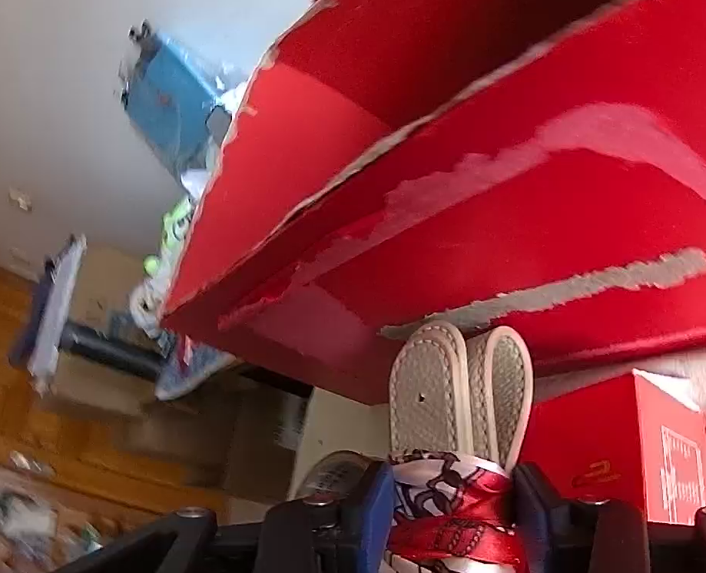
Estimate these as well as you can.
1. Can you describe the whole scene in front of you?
Your gripper's dark jaws are on either side of a beige, stitched handle wrapped in red and white patterned fabric. A large red cardboard box with torn surface patches fills much of the upper view, and another red box sits at the lower right. Behind them is a cluttered room with a pale wall, a wooden floor, a blue item and assorted belongings.
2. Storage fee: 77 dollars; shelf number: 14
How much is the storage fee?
The storage fee is 77 dollars.
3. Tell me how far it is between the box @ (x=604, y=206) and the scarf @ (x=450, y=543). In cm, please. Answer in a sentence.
I get 8.9 cm.
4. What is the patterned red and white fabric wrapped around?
A beige strap or handle with stitched edges
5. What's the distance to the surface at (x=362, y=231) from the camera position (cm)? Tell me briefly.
16.3 cm, roughly.
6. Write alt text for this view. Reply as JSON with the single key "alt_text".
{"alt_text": "A gripper around a beige handle wrapped in red and white patterned fabric, with torn red cardboard above it and a cluttered room behind."}
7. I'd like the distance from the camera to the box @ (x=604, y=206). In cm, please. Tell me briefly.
Looks like 12.7 cm.
